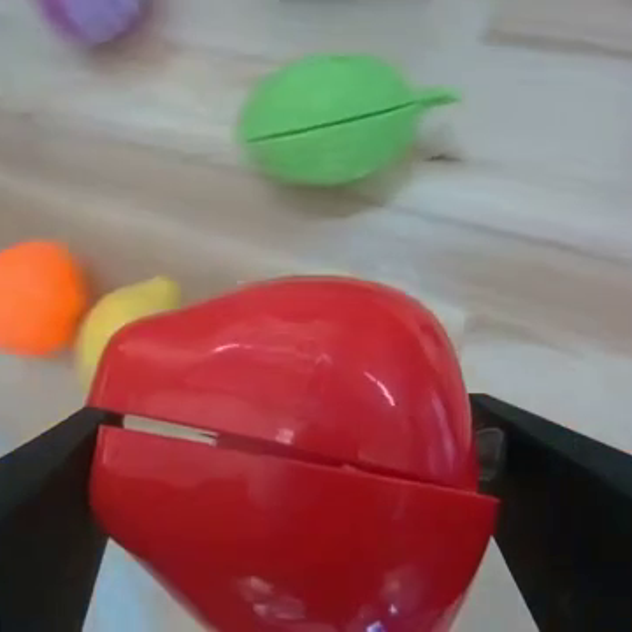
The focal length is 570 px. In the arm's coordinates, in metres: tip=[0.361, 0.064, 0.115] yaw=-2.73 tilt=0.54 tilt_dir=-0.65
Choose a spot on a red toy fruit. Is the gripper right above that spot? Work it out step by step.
Red toy fruit: at (287, 446)
Where the gripper would land: (294, 417)
Offset right in the picture: about 0.005 m
Offset up in the picture: about -0.002 m
Picture right, in the arm's axes = (cos(yaw), sin(yaw)) = (cos(-2.73), sin(-2.73)) = (-0.916, -0.400)
Picture up, in the arm's axes = (-sin(yaw), cos(yaw)) = (0.400, -0.916)
Move = offset right * picture right + offset up * picture up = 0.005 * (-0.916, -0.400) + (-0.002) * (0.400, -0.916) = (-0.005, 0.000) m
Target = tip + move = (0.361, 0.064) + (-0.005, 0.000) = (0.356, 0.064) m
Length of the move = sqrt((-0.005)^2 + 0.000^2) = 0.005 m
Lined up (within 0.02 m)? 0.005 < 0.02, so yes
